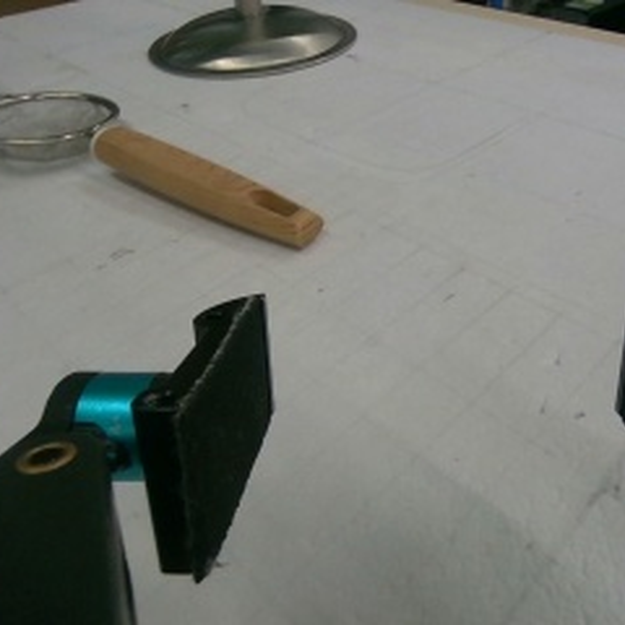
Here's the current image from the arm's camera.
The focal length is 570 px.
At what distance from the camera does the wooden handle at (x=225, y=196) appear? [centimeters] 21.8
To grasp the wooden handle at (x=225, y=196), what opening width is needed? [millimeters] 20
